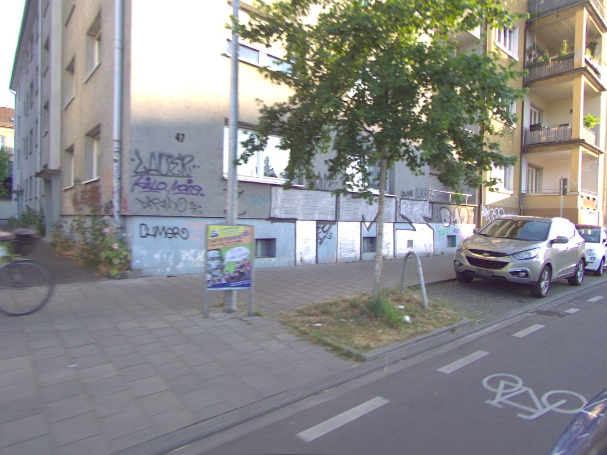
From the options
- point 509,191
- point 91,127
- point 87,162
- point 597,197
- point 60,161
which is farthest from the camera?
point 597,197

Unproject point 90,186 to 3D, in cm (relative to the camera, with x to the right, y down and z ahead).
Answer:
(-561, -104, 972)

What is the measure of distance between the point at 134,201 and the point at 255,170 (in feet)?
11.2

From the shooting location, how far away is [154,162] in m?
7.48

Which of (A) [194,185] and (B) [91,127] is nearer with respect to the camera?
(A) [194,185]

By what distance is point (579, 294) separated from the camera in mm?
8411

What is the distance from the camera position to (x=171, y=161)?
304 inches

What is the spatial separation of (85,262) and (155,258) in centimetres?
210

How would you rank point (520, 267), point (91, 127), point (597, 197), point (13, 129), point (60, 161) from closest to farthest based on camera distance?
point (520, 267), point (91, 127), point (60, 161), point (597, 197), point (13, 129)

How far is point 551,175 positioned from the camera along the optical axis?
76.0 feet

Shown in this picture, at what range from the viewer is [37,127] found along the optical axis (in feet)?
59.4

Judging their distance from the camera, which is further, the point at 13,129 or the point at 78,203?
the point at 13,129

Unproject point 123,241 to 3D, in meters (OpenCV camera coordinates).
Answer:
(-3.65, 0.28, 7.50)

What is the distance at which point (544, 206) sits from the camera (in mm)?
20044

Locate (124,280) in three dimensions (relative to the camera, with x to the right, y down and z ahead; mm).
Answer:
(-3355, 959, 6964)

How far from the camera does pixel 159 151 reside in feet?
24.8

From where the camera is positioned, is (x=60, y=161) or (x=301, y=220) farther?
(x=60, y=161)

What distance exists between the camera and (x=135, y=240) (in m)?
7.39

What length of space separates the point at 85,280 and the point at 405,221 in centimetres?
1020

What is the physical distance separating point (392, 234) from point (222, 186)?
6693 mm

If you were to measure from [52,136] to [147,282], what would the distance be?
488 inches

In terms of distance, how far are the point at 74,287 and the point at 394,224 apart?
9869 millimetres

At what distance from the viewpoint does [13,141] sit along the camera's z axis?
33.4 meters
